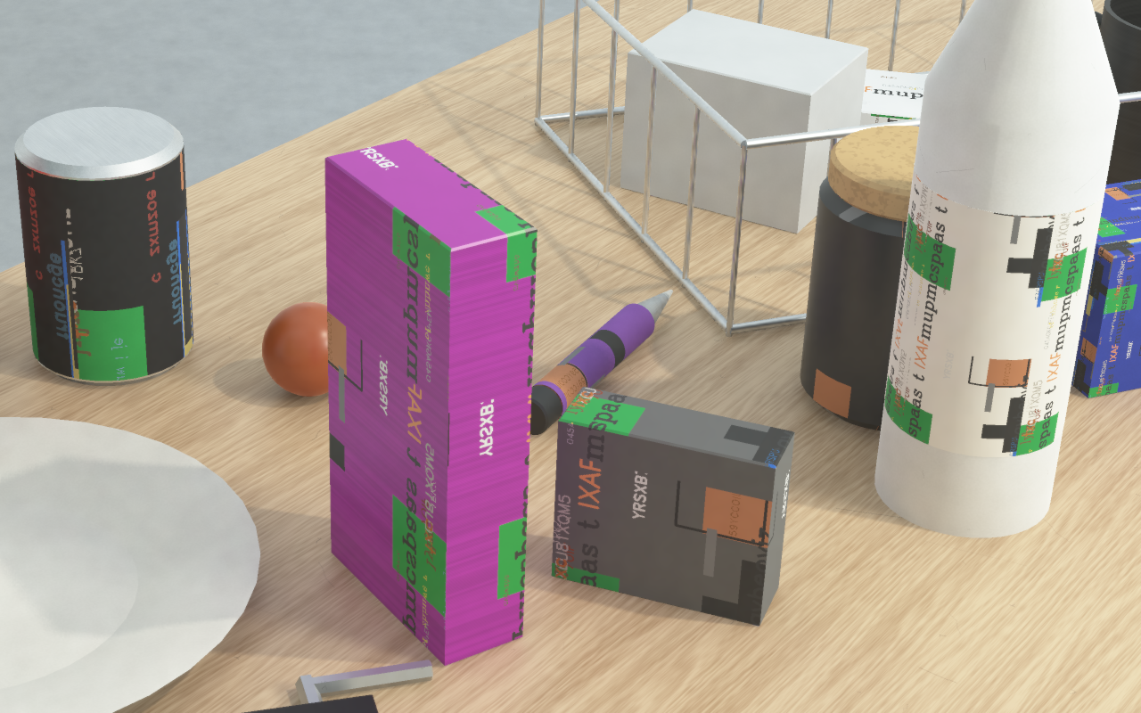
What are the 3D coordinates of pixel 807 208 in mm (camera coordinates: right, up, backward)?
(127, 79, -1174)

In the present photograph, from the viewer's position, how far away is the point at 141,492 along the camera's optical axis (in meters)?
0.91

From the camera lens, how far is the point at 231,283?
1096 mm

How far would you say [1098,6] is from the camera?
1502mm

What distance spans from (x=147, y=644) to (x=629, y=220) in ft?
1.43

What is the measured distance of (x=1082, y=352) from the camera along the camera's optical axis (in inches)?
40.40

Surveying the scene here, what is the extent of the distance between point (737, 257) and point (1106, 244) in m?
0.17

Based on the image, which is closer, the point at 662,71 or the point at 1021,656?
the point at 1021,656

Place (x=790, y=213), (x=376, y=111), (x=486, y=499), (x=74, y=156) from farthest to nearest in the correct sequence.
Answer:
(x=376, y=111), (x=790, y=213), (x=74, y=156), (x=486, y=499)

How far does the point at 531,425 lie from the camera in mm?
977

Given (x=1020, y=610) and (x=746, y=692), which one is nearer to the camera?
(x=746, y=692)

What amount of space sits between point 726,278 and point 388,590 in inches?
13.13

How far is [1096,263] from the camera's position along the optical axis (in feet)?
3.29

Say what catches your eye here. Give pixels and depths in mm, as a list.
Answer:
- ball (299,349): 976 mm
- hex key (362,680): 813 mm

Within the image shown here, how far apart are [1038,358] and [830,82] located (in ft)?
1.02

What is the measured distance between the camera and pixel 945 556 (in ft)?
2.98

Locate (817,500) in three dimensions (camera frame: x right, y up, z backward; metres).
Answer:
(0.106, -0.062, -0.943)

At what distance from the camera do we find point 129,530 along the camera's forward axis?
89.2cm
